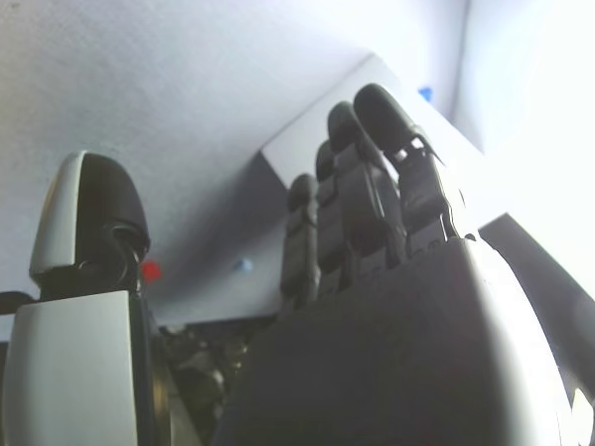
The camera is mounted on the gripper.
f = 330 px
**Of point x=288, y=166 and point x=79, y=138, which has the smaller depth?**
point x=79, y=138

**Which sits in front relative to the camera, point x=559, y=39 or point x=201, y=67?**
point x=201, y=67

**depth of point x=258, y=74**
26.2 cm

